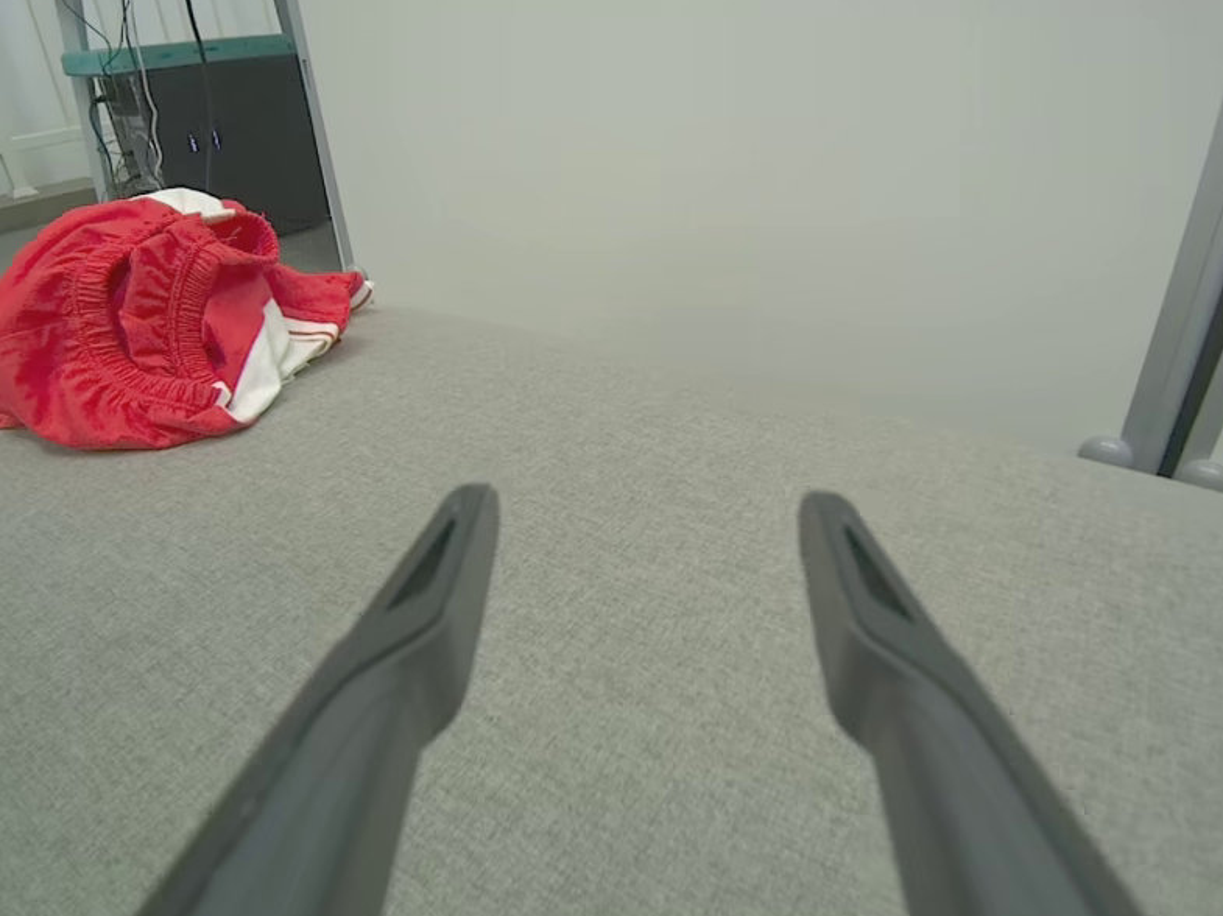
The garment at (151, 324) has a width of 15 centimeters.
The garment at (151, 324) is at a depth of 40 centimeters.
